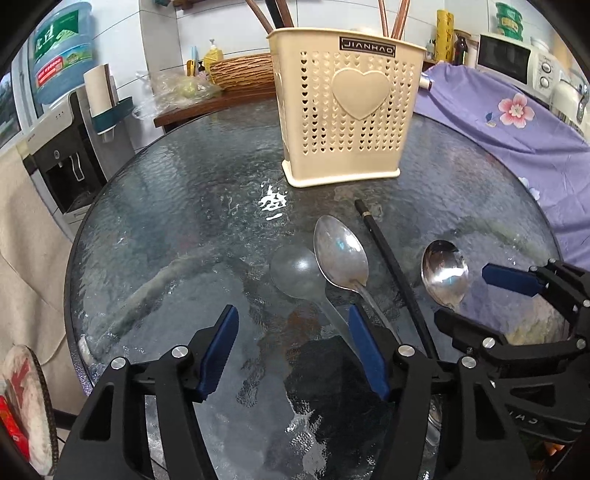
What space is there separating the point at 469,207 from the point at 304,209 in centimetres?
19.8

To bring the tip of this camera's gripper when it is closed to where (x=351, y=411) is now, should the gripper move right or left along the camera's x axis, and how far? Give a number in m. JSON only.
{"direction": "right", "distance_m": 0.031}

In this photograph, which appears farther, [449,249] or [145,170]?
[145,170]

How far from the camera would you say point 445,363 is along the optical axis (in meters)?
0.062

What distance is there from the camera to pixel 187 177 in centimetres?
26.4

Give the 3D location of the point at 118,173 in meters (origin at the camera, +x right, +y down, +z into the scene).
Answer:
(-0.334, -0.142, 0.315)

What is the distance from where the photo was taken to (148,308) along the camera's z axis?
0.469 ft

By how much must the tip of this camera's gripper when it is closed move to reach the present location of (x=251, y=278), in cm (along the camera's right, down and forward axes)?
(-3.1, -1.4, 2.8)

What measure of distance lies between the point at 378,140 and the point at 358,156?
28 mm

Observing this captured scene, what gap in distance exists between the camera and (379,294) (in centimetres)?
14.5

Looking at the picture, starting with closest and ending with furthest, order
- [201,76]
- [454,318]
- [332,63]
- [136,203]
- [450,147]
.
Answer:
1. [454,318]
2. [332,63]
3. [136,203]
4. [450,147]
5. [201,76]

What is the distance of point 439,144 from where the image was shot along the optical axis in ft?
1.074

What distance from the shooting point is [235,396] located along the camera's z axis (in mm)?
106

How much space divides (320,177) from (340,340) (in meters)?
0.162

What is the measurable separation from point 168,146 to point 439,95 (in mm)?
869

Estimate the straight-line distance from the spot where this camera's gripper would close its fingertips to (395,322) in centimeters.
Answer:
6.7

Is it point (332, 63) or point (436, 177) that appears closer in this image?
point (332, 63)

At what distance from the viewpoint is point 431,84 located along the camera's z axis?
540mm

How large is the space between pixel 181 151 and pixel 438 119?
80.3 cm

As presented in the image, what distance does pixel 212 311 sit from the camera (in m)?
0.143

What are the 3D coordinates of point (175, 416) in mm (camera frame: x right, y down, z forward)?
(-31, 44, 41)

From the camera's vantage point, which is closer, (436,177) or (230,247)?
(230,247)

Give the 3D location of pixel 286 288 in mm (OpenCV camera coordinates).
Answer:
(-6, 27, 153)

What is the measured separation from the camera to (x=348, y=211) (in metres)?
0.202

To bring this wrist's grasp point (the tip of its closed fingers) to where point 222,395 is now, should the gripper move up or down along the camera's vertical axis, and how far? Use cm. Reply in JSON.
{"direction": "down", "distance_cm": 5.0}

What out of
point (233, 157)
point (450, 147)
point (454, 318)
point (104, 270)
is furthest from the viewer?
point (450, 147)

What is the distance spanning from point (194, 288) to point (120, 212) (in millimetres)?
186
